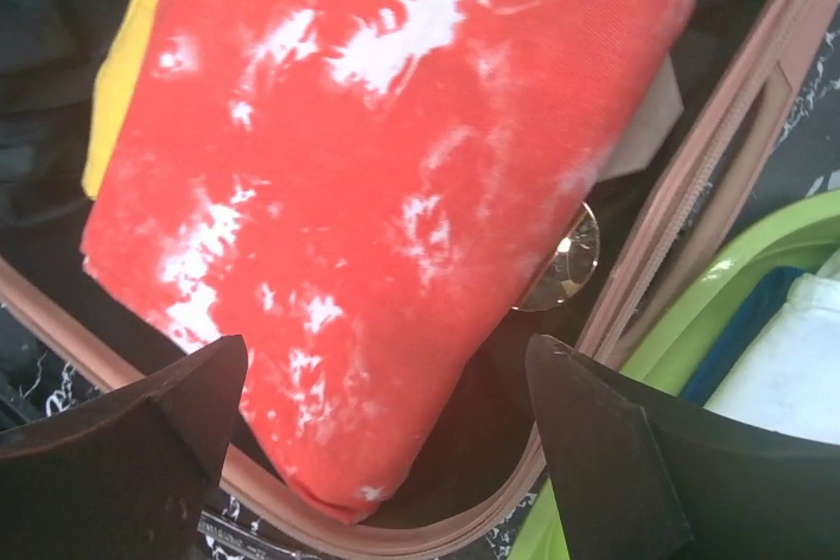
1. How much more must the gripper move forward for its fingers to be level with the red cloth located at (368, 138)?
117 mm more.
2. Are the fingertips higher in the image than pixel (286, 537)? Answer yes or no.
Yes.
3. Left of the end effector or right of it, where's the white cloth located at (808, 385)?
right
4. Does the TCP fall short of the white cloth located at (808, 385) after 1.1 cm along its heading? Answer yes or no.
yes
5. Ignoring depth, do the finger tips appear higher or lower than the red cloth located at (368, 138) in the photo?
In the photo, the finger tips appear lower than the red cloth located at (368, 138).
